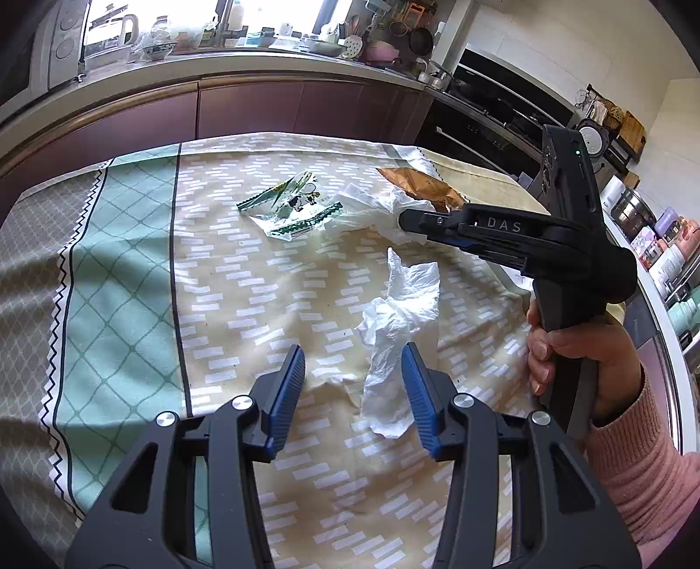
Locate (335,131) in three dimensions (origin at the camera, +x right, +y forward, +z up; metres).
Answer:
(-0.068, 0.913, 0.576)

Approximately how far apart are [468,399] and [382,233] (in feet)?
0.505

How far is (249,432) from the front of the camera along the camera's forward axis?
2.64 inches

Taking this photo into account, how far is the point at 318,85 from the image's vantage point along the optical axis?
2.175 ft

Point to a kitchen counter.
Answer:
[219,66]

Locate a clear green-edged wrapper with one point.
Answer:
(293, 206)

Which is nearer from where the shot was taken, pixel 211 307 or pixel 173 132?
pixel 211 307

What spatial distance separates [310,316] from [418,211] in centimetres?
11.5

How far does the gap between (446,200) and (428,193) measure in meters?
0.026

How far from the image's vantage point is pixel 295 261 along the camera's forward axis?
17.5 cm

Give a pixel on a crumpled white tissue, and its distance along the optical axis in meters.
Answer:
(400, 333), 0.132 meters

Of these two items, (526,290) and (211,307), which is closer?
(211,307)

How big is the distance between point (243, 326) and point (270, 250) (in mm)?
62

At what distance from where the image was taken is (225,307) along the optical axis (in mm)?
139

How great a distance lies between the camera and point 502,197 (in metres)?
0.424

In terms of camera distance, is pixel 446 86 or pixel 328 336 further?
pixel 446 86

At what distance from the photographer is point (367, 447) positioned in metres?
0.110

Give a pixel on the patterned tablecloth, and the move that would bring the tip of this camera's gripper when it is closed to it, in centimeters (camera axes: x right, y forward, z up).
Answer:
(131, 285), offset (-13.3, -0.9, 3.3)

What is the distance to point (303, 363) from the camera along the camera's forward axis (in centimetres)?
12.2

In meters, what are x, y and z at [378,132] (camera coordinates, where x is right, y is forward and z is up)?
(0.127, 1.217, 0.764)

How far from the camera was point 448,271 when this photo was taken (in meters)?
0.224
